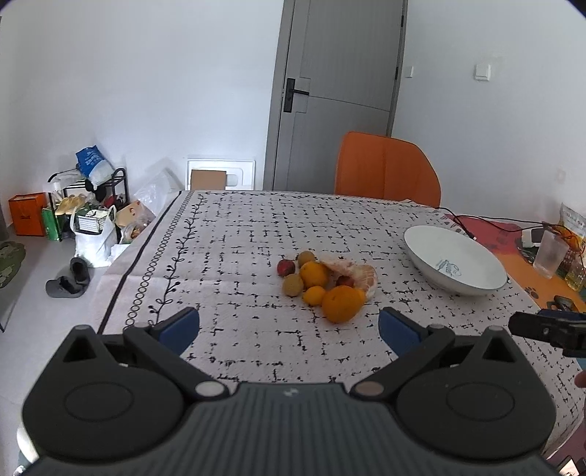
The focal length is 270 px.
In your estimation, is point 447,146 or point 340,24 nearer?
point 447,146

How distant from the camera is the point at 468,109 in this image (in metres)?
1.02

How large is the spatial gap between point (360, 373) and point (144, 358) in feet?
0.72

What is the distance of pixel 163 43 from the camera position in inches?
49.64

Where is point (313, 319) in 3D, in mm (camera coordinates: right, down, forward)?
(25, 84, 298)

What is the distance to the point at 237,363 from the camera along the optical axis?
0.23m

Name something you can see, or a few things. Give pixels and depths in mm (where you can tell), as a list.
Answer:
- big orange [342,303]: 286 mm
- plastic cup [549,252]
- orange chair [386,170]: 966 mm
- white bowl [454,260]: 445 mm

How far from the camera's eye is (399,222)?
0.57 m

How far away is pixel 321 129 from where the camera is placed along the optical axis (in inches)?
68.03

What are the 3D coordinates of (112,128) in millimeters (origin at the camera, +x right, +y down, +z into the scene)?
(-1246, -808, 1472)

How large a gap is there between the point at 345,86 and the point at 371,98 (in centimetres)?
20.9

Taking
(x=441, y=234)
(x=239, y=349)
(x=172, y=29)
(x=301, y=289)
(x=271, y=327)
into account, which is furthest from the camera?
(x=172, y=29)

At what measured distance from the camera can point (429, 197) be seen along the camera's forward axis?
95.0 centimetres

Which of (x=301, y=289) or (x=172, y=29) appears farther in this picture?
(x=172, y=29)

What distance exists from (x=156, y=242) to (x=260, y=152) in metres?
1.49

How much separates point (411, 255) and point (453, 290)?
0.285 ft

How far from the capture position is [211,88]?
149.1cm

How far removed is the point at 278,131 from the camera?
1.70 metres
